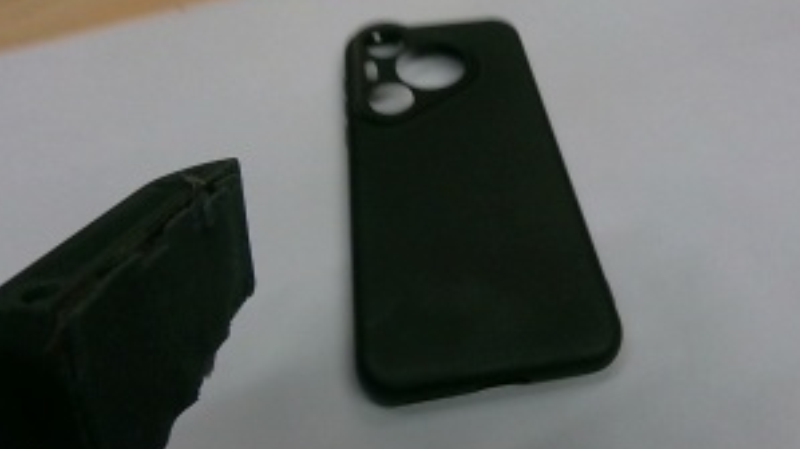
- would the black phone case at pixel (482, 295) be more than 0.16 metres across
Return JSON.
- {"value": false}
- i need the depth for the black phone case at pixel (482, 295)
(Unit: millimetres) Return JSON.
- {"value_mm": 174}
